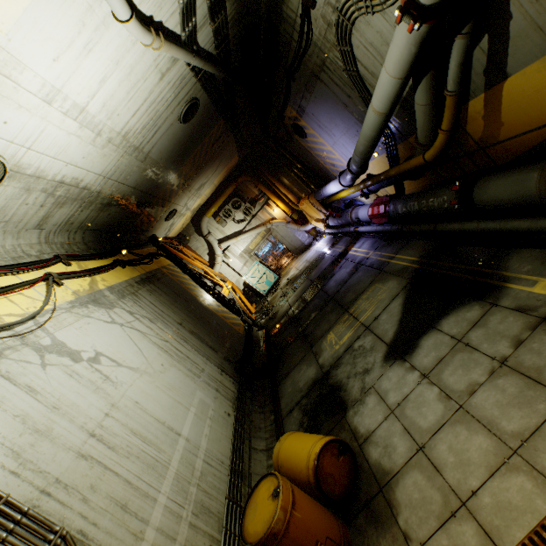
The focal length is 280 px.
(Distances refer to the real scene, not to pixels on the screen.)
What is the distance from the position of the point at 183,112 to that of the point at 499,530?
9.75 meters

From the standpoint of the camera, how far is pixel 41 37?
3638 mm

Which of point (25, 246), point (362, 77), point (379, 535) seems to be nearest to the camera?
point (379, 535)

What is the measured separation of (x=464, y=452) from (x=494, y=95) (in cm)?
567

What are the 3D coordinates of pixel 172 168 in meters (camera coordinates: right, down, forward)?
(-3.67, -3.81, 10.19)

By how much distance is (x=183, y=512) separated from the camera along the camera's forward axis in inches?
155

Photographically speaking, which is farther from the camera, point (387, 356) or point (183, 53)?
point (183, 53)

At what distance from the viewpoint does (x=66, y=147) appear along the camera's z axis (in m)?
5.33

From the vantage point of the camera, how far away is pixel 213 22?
19.9 feet

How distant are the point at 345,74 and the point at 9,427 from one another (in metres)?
9.13

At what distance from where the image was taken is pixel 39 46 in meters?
3.69

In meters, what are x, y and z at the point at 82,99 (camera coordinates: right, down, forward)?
(-3.31, -3.03, 4.86)

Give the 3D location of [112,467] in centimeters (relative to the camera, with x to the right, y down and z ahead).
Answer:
(-213, 258, 375)

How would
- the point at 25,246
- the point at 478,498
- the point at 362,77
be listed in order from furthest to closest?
the point at 362,77 > the point at 25,246 > the point at 478,498

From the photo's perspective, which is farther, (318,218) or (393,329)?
(318,218)

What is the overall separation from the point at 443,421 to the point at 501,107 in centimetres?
538

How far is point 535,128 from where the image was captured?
15.9 feet

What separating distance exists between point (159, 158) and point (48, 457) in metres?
8.03

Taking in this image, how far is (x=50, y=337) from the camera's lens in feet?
15.5

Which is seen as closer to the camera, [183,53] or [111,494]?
[111,494]

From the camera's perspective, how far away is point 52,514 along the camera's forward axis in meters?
2.94

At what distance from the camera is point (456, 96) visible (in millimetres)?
4596

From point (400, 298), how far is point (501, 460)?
371 centimetres
